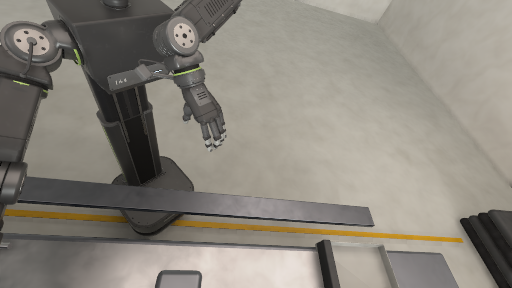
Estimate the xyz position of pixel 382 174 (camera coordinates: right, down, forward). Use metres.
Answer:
(1.416, 0.341, 2.437)

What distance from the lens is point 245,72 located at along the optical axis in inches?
118.27

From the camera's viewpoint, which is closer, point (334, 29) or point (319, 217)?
point (319, 217)

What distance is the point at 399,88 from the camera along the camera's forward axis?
151.84 inches

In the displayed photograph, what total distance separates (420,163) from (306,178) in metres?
1.661

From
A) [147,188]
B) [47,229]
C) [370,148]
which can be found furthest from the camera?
[370,148]

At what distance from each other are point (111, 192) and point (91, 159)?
111.6 centimetres

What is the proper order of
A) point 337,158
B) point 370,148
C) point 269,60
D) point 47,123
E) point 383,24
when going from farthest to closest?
point 383,24 > point 269,60 > point 370,148 > point 337,158 > point 47,123

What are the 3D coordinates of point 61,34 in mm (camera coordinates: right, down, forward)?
(-449, -253, 503)

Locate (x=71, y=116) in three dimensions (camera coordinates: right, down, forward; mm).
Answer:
(-1638, -244, 1934)

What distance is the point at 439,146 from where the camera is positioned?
10.008ft

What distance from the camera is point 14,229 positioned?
1.355 metres

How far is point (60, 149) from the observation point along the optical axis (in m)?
1.730

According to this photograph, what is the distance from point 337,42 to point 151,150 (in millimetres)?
4443

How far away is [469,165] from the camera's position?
2947mm

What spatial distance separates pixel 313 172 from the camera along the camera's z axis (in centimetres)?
221.4

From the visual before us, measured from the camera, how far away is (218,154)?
2.067m

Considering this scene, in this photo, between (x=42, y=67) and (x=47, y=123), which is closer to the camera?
(x=42, y=67)

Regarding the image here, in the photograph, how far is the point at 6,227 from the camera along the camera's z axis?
135.1cm

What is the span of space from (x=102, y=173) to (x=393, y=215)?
261.7cm

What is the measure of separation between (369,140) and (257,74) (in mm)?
1716

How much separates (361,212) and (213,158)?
1.318 metres

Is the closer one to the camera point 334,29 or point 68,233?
point 68,233
